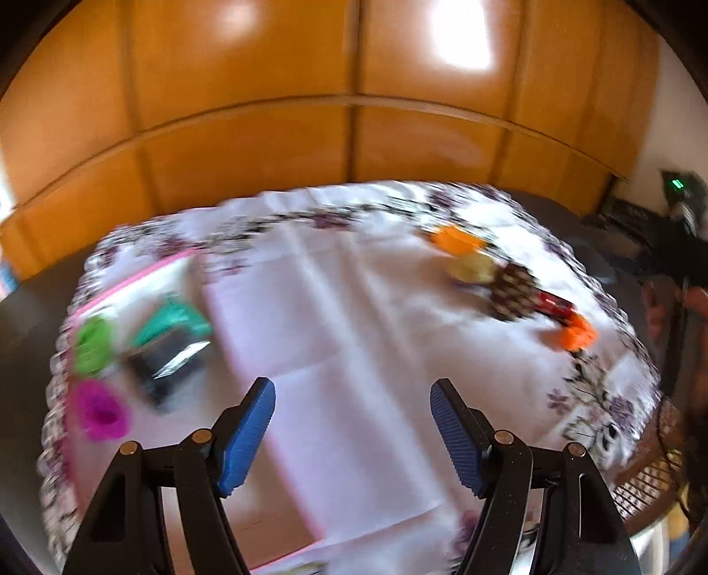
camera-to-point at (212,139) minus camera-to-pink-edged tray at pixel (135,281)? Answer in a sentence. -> The front-to-back separation from the pink-edged tray at pixel (135,281) back to the point at (212,139) is 11.0 cm.
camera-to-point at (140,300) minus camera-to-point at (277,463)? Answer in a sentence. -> The front-to-back separation from the point at (277,463) back to the point at (140,300) is 8.3 cm.
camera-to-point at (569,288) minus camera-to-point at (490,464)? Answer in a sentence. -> The front-to-back separation from the point at (490,464) back to the point at (569,288) is 25.0 cm.
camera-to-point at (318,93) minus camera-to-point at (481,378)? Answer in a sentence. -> The front-to-back separation from the point at (481,378) back to the point at (318,93) is 12.6 cm.
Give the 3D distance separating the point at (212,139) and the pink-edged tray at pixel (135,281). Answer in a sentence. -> The segment joining the point at (212,139) and the pink-edged tray at pixel (135,281) has a length of 27.5 cm.
